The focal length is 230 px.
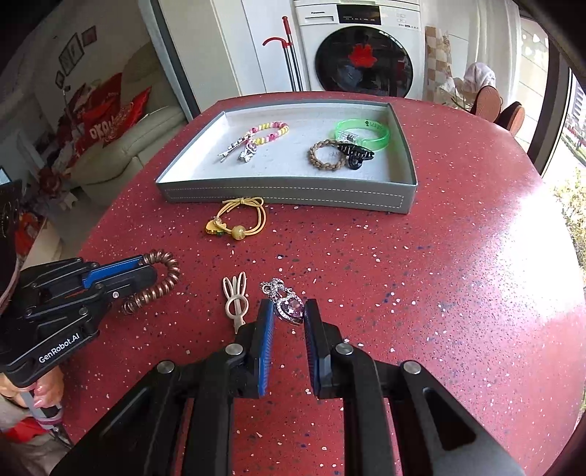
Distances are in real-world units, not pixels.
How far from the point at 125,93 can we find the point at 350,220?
1902 millimetres

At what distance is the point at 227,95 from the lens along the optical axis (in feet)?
2.799

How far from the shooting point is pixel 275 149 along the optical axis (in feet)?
0.920

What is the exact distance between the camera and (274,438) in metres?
0.112

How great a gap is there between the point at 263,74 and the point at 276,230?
123.5 centimetres

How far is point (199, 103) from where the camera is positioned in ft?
2.983

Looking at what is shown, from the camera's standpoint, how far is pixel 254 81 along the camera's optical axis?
36.62 inches

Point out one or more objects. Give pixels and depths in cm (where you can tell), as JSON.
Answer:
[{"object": "pink-and-yellow beaded bracelet", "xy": [269, 132]}, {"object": "cream sofa", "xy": [121, 161], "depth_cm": 76.8}, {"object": "green wristband", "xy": [362, 133]}, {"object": "grey jewelry tray", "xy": [286, 192], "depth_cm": 20.9}, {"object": "braided tan bracelet", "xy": [327, 156]}, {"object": "yellow cord hair tie", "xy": [240, 217]}]

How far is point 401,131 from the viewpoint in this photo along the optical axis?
214 millimetres

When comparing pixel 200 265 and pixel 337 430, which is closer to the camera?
pixel 337 430

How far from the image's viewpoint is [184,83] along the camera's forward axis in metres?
0.808

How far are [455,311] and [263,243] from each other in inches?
6.88

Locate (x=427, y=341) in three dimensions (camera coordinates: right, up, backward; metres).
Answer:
(0.101, -0.066, -0.129)

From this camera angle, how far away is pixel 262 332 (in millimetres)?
85

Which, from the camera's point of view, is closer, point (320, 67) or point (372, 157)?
point (372, 157)

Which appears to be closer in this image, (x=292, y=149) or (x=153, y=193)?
(x=292, y=149)

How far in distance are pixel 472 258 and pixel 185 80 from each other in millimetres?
1254

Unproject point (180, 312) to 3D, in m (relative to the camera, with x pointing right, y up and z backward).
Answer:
(-0.094, -0.055, -0.178)
